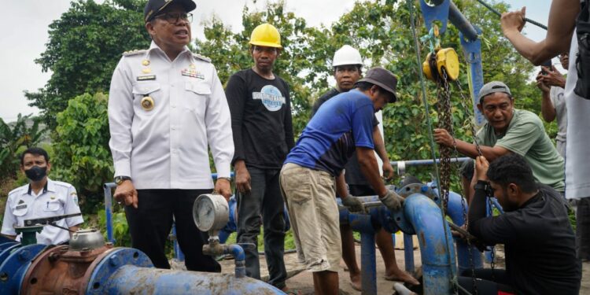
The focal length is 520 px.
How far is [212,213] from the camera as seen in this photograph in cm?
184

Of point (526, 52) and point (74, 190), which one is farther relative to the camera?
point (74, 190)

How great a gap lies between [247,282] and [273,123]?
2356 mm

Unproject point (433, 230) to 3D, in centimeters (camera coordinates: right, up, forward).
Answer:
(83, -49, 312)

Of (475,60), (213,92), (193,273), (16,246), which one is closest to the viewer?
(193,273)

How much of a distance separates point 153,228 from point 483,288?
6.39ft

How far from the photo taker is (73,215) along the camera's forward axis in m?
2.47

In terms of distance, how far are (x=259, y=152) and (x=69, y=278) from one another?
196cm

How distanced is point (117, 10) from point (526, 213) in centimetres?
2652

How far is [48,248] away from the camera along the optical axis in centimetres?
229

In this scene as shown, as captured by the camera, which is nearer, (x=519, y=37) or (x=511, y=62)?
(x=519, y=37)

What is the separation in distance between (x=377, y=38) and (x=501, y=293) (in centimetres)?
661

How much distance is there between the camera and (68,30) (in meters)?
26.7

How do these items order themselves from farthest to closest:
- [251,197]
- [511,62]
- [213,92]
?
[511,62] > [251,197] > [213,92]

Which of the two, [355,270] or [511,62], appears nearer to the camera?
[355,270]

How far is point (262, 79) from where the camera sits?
4.02m

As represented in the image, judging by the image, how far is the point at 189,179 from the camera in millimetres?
2809

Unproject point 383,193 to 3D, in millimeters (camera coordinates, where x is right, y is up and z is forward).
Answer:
(571, -295, 3367)

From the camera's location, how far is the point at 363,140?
3.31 m

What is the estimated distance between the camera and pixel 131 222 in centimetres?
272

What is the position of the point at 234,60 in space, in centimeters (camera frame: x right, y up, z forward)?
(-122, 177, 1056)

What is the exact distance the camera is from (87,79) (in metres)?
24.6

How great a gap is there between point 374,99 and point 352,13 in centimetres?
1414
